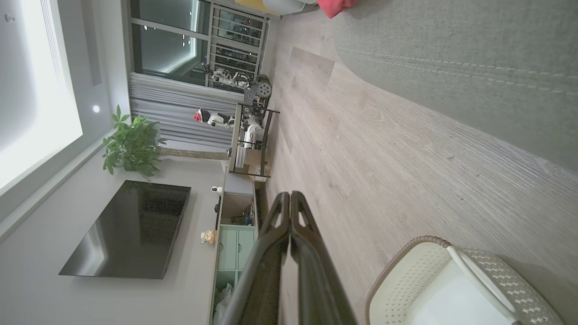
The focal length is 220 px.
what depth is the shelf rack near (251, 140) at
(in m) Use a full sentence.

The depth of the shelf rack near (251, 140) is 3.146 m.

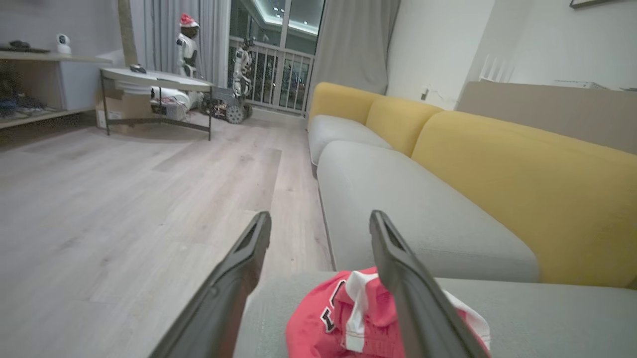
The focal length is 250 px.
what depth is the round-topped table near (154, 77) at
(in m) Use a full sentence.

The depth of the round-topped table near (154, 77) is 1.862 m.

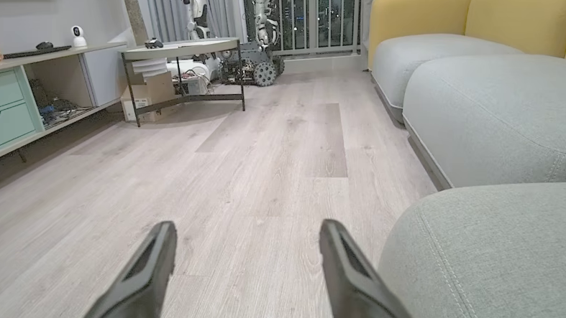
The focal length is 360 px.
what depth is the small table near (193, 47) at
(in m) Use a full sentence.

The depth of the small table near (193, 47) is 2.219 m.

